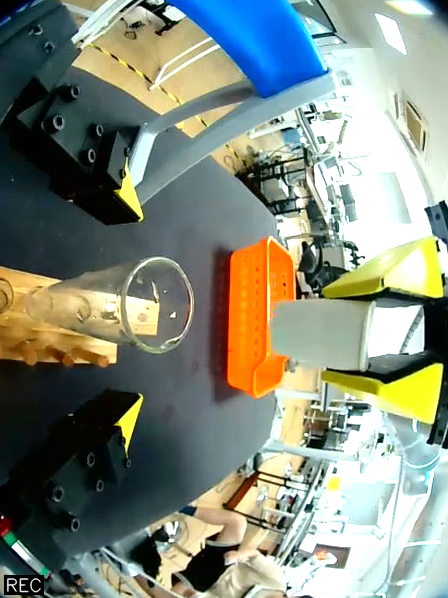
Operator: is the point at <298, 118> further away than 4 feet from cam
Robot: Yes
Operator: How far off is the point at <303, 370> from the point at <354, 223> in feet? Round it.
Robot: 12 feet
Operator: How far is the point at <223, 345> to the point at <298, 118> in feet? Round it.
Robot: 10 feet
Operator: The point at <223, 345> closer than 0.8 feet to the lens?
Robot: No
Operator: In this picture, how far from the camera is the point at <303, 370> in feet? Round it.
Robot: 12 feet
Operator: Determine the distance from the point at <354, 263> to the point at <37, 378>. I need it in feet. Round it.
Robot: 16 feet
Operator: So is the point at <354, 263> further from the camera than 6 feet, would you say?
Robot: Yes
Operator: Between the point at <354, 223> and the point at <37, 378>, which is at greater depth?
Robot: The point at <354, 223>
